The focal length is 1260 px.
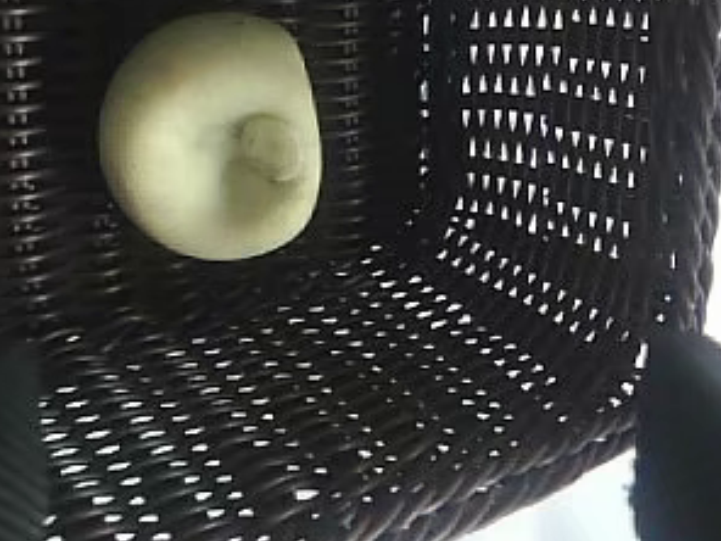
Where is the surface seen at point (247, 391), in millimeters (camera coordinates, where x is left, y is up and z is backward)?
(27, -29, -308)

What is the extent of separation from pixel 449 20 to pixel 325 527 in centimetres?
15.9

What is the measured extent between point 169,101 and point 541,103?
0.108 m

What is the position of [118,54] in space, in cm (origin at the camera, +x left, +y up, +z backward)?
(6.0, 5.3, -30.7)

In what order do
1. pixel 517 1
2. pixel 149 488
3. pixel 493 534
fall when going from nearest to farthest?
pixel 149 488, pixel 517 1, pixel 493 534

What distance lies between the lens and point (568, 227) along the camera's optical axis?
1.122 ft

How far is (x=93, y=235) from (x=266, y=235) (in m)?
0.044

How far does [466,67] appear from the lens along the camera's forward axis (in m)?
0.360

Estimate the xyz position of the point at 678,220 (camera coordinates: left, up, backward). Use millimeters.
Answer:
(-80, 13, -316)

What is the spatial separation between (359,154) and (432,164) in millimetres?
25

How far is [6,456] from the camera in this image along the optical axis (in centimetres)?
10.0

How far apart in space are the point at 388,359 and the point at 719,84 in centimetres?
10.8

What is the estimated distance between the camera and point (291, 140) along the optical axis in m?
0.305

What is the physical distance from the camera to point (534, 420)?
0.313 metres

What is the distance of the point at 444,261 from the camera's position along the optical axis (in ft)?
1.221

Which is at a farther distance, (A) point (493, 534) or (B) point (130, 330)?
(A) point (493, 534)

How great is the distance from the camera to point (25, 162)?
30.1 cm

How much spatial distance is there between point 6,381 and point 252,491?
179 mm

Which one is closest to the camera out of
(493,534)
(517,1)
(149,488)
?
(149,488)

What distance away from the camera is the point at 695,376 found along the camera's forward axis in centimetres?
11.5

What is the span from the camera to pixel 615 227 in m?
0.330

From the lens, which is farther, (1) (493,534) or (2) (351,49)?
(1) (493,534)
